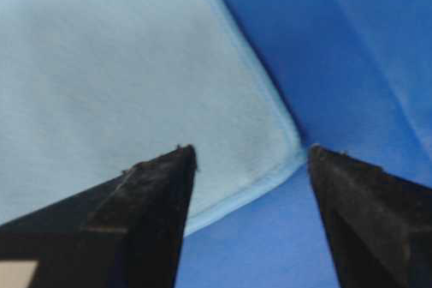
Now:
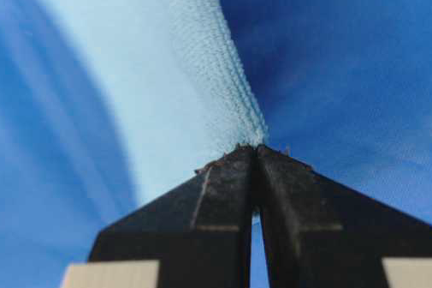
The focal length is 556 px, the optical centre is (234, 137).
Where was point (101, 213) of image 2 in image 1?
out of view
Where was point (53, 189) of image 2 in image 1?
out of view
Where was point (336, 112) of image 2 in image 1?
hidden
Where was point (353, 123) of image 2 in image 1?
hidden
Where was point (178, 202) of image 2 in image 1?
on the gripper
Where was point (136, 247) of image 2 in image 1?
on the gripper
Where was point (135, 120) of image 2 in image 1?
out of view
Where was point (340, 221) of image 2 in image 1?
on the gripper
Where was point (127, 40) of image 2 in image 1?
out of view
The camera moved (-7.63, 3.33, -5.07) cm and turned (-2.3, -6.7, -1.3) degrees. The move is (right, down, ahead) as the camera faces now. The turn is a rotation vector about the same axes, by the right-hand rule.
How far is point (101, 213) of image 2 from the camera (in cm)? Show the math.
Match in image 1: out of view, so can't triangulate
Depth ~ 29.4 cm
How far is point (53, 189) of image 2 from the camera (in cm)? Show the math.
Match in image 1: out of view, so can't triangulate
Depth ~ 29.5 cm
